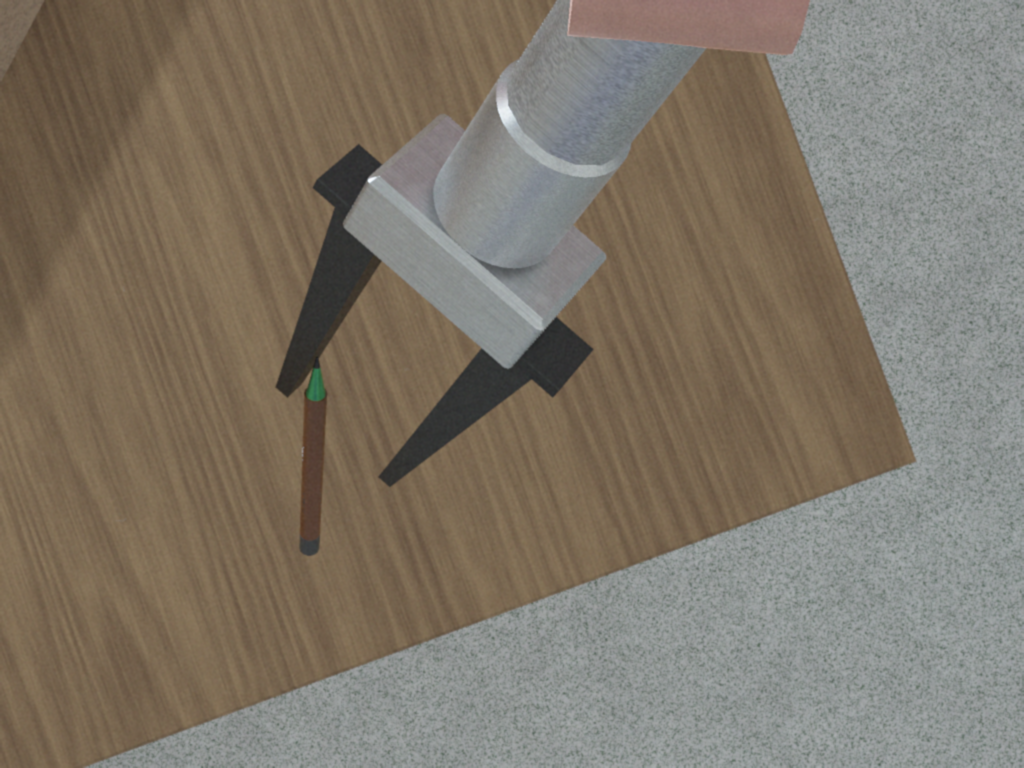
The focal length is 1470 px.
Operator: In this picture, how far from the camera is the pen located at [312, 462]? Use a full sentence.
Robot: The distance between the camera and the pen located at [312, 462] comes out to 61.9 cm.
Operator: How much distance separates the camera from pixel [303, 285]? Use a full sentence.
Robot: Looking through the camera, pixel [303, 285] is about 74.1 cm away.
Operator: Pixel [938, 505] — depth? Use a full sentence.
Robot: In camera coordinates, pixel [938, 505] has a depth of 157.5 cm.
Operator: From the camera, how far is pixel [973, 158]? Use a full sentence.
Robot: Seen from the camera, pixel [973, 158] lies at a depth of 158.1 cm.
